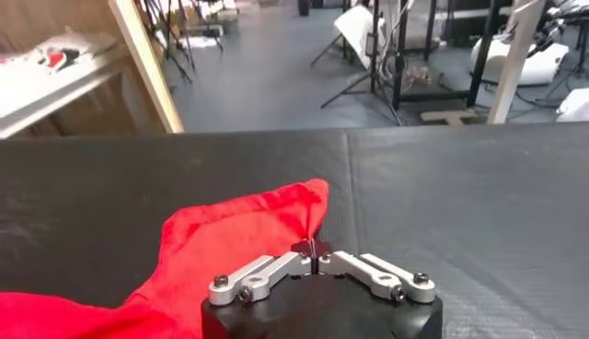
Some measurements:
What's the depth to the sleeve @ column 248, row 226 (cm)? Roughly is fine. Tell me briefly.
Its depth is about 25 centimeters.

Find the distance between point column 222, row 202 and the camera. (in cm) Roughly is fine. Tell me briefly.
Maybe 28 centimeters.

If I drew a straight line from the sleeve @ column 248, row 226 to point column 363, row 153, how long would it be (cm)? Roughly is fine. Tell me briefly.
14 centimeters

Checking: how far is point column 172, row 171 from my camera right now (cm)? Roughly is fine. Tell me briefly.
I'd say 33 centimeters.

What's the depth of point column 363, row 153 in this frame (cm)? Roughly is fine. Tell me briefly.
The depth is 31 centimeters.

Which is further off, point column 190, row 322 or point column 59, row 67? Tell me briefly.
Point column 59, row 67 lies farther out.

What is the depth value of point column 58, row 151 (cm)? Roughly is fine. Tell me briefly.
39 centimeters.

